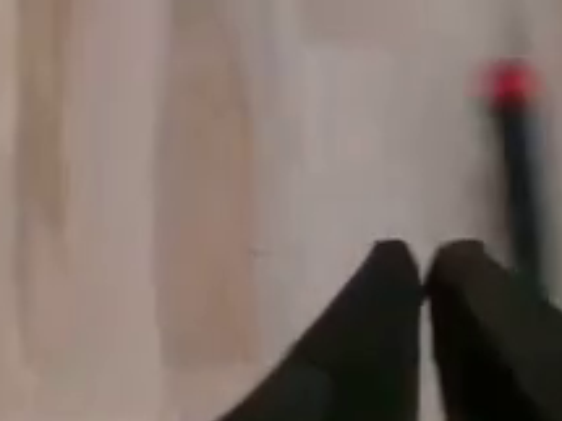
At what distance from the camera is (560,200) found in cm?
22.8

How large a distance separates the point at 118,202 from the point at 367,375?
19.3cm

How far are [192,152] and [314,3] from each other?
2.25 inches

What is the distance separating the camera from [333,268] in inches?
9.40

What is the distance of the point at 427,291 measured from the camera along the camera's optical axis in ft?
0.303

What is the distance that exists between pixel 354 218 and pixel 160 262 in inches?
2.25

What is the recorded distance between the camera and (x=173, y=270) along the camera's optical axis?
0.815ft

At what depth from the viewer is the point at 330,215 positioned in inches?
9.48

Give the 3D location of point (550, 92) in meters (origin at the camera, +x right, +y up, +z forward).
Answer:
(0.076, 0.033, 0.232)

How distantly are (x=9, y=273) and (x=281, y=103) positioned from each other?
94mm

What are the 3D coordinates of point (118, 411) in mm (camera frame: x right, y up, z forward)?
(-44, -55, 247)

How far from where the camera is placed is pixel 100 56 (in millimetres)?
261

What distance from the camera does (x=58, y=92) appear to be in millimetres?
262

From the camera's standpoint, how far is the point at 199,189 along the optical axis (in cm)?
24.9

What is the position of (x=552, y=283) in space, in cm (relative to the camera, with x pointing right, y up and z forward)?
(7.4, -2.0, 22.5)

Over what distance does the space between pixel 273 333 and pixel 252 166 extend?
48 mm

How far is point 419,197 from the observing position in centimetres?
23.6

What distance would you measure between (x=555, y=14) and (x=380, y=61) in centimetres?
5.2
